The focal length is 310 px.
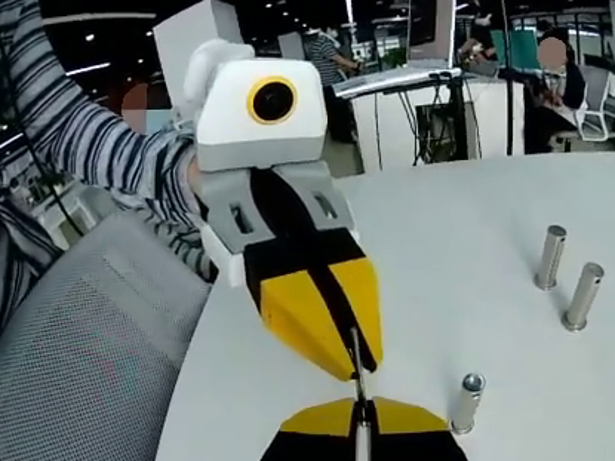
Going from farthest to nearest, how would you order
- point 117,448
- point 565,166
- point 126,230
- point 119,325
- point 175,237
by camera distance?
point 175,237 → point 565,166 → point 126,230 → point 119,325 → point 117,448

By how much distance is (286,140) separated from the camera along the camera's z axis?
0.173 meters

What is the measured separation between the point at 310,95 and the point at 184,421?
268mm

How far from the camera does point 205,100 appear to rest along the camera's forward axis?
15.3 centimetres

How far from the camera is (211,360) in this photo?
0.279 m

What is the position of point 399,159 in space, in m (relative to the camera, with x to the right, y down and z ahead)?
(0.615, -0.495, 2.041)

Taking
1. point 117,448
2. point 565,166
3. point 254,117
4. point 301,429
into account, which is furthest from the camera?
point 565,166

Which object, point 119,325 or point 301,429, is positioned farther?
point 119,325

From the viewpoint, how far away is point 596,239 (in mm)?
270

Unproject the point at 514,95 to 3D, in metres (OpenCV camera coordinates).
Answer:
(1.299, -0.926, 1.576)

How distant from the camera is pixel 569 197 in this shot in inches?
14.13

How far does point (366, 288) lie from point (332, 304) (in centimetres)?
1.5

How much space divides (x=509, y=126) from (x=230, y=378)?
6.290 feet

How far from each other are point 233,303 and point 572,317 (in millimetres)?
350

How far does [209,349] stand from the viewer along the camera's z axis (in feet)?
0.964

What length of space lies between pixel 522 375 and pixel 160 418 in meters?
0.331

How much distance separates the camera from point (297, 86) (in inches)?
6.03

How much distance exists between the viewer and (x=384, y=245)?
0.371 metres

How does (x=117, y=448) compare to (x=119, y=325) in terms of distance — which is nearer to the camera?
(x=117, y=448)

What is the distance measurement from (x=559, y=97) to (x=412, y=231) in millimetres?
2244

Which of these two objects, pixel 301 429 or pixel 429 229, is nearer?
pixel 301 429

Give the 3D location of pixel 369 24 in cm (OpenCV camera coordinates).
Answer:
(82.9, -319.4, 399.7)

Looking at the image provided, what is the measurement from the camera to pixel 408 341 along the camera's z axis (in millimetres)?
243
